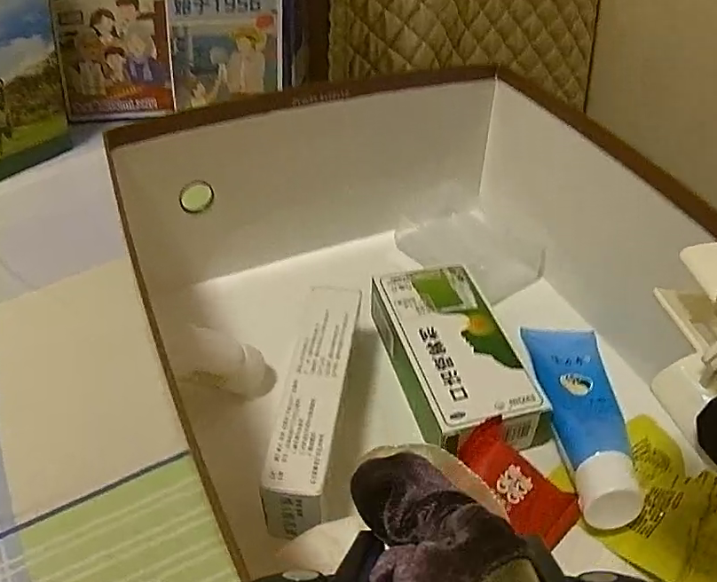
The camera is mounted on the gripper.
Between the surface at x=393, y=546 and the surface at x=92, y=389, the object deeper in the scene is the surface at x=92, y=389.
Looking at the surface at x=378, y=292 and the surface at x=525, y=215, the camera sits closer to the surface at x=378, y=292.
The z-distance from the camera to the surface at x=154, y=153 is 342 mm.
